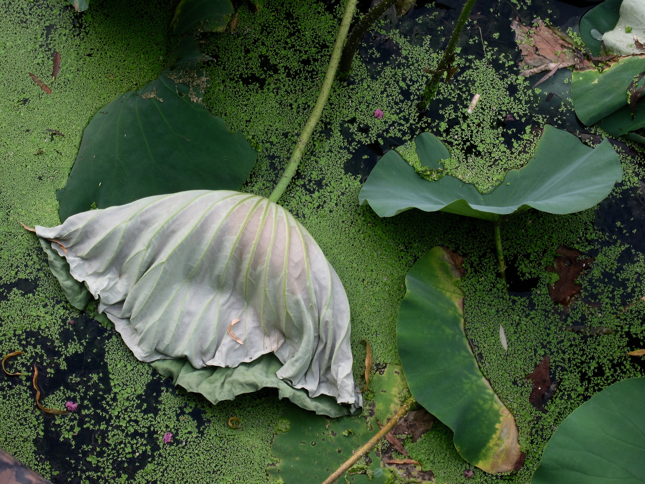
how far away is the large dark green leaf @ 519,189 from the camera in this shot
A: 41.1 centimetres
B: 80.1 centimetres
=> B
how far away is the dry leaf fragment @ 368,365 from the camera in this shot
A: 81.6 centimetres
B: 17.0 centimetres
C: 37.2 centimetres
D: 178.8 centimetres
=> A
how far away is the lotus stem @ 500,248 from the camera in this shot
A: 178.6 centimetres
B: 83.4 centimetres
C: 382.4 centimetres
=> B
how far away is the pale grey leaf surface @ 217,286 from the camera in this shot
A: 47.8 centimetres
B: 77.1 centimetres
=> B
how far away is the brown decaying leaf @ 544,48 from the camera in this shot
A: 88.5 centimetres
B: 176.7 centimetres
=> A
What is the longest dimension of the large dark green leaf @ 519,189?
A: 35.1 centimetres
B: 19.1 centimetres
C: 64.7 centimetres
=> A
